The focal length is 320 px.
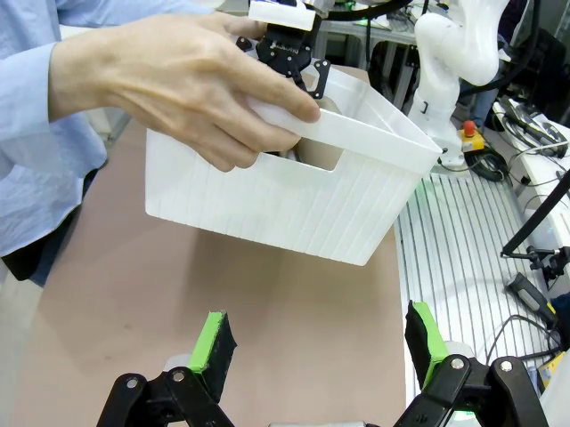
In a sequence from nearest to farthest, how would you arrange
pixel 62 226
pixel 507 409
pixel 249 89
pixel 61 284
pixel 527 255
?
1. pixel 507 409
2. pixel 249 89
3. pixel 61 284
4. pixel 62 226
5. pixel 527 255

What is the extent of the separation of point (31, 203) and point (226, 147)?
0.419 m

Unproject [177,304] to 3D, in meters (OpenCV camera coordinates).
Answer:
(-0.161, 0.127, 0.451)

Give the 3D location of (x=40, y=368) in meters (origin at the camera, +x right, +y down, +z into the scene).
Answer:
(-0.383, 0.234, 0.357)

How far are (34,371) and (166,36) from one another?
20.17 inches

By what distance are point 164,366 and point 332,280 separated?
282 mm

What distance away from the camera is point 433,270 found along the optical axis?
0.671 metres

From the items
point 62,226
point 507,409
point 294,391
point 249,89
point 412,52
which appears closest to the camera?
point 507,409

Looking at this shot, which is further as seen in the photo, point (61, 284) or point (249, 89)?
point (61, 284)

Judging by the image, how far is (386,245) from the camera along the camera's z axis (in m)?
0.536

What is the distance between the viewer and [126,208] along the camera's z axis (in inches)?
21.69

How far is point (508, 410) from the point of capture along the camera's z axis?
64 mm

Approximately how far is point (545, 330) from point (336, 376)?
57.9 centimetres

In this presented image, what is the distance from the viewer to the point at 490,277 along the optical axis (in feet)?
2.169

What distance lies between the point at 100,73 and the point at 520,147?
112.2 cm

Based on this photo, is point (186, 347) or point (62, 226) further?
point (62, 226)

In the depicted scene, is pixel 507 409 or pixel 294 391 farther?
pixel 294 391

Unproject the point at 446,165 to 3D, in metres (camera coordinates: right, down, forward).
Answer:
(0.475, -0.158, 0.860)

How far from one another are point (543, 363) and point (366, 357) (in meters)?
0.500

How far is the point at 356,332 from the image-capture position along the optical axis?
44.3 cm

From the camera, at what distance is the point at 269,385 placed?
0.391 m

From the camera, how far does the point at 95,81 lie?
0.572ft

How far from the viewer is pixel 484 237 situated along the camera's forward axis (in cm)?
73.2
